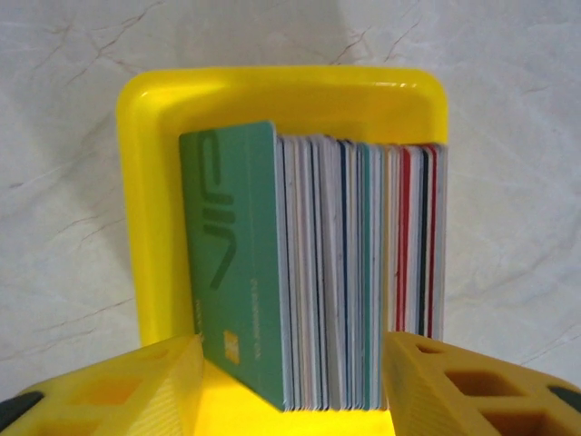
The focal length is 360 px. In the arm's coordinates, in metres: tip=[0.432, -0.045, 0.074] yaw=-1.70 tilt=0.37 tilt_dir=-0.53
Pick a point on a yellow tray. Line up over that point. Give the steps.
Yellow tray: at (272, 91)
Spot straight below the gripper: (287, 338)
Offset right in the image ≈ -0.002 m
Offset up in the image ≈ 0.069 m
Image right, in the arm's axes = (cos(yaw), sin(yaw)) = (cos(-1.70), sin(-1.70)) = (-0.129, -0.992)
Image up, in the arm's axes = (-sin(yaw), cos(yaw)) = (0.992, -0.129)
Move = offset right · image right + offset up · image up = -0.002 · (-0.129, -0.992) + 0.069 · (0.992, -0.129) = (0.069, -0.007) m
Goal = tip + move = (0.432, -0.045) + (0.069, -0.007) = (0.501, -0.052) m
Distance to move = √(0.069² + (-0.007)²) = 0.069 m
Already lined up (within 0.02 m)? 0.069 ≥ 0.02, so no
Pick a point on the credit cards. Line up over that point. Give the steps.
Credit cards: at (354, 272)
Spot straight below the gripper: (287, 338)
Offset right in the image ≈ 0.020 m
Offset up in the image ≈ 0.018 m
Image right, in the arm's axes = (cos(yaw), sin(yaw)) = (cos(-1.70), sin(-1.70)) = (-0.129, -0.992)
Image up, in the arm's axes = (-sin(yaw), cos(yaw)) = (0.992, -0.129)
Move = offset right · image right + offset up · image up = 0.020 · (-0.129, -0.992) + 0.018 · (0.992, -0.129) = (0.015, -0.022) m
Goal = tip + move = (0.432, -0.045) + (0.015, -0.022) = (0.447, -0.067) m
Distance to move = √(0.015² + (-0.022)²) = 0.027 m
Already lined up (within 0.02 m)? 0.027 ≥ 0.02, so no
